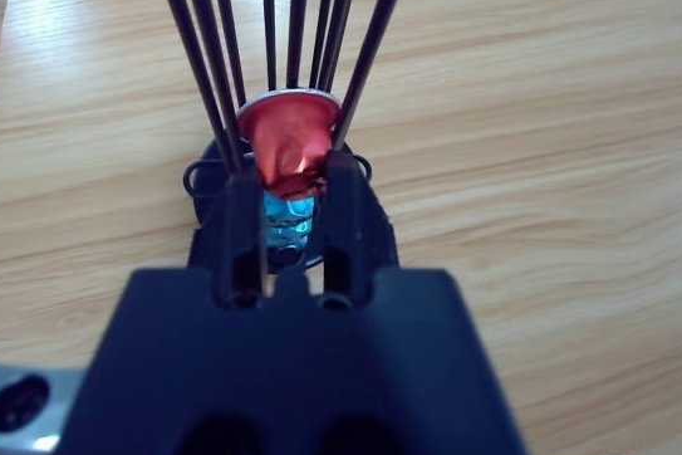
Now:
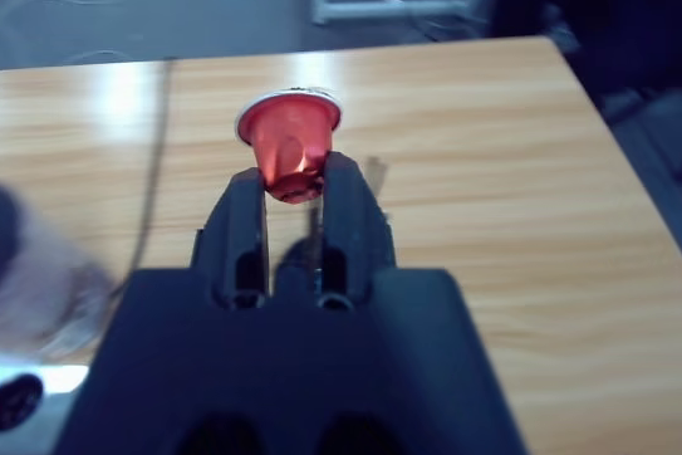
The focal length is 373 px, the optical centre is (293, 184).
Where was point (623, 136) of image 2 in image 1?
hidden
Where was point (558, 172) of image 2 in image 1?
out of view
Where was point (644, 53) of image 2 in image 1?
out of view
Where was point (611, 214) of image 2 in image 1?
[675, 50]
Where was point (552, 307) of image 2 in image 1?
[610, 185]
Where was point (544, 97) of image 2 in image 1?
out of view
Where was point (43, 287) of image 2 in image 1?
out of view
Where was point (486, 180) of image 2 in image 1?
[507, 13]
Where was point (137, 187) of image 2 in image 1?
out of view
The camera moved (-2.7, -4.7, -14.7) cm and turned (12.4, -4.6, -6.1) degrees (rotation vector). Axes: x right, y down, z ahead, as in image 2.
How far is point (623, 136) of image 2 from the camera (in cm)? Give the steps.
Match in image 1: hidden, so can't triangulate
Estimated depth ≈ 148.7 cm
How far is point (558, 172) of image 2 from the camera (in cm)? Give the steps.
Match in image 1: out of view, so can't triangulate
Estimated depth ≈ 45.4 cm
